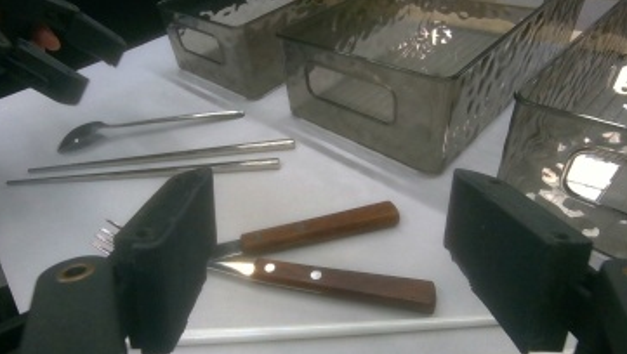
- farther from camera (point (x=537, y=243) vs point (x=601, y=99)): point (x=601, y=99)
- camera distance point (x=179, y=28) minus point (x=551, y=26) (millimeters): 79
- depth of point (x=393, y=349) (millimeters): 183
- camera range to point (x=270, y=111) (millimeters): 358
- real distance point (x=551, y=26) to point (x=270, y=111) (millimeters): 250
